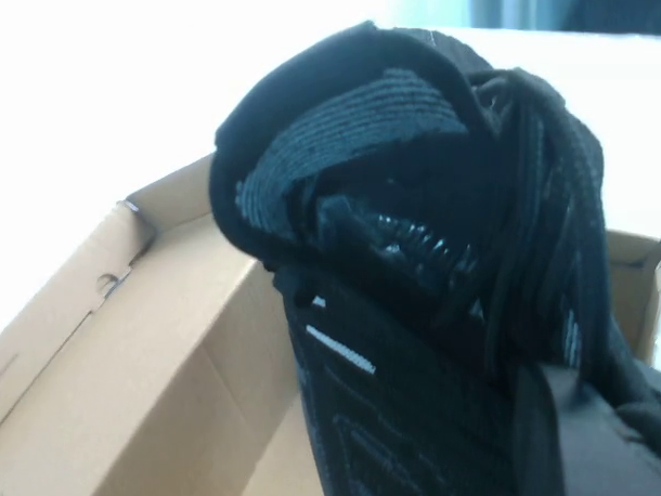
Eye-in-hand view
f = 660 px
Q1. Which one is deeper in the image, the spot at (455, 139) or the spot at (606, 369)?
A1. spot at (455, 139)

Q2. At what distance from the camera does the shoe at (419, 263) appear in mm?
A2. 131

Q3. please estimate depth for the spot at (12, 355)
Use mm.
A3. 472

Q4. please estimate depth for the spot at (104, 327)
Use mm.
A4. 470

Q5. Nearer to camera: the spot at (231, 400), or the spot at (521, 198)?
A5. spot at (521, 198)

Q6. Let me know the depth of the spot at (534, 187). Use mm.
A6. 112

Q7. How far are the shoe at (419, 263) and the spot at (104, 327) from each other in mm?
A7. 388

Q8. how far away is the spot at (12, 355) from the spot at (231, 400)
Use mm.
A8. 195

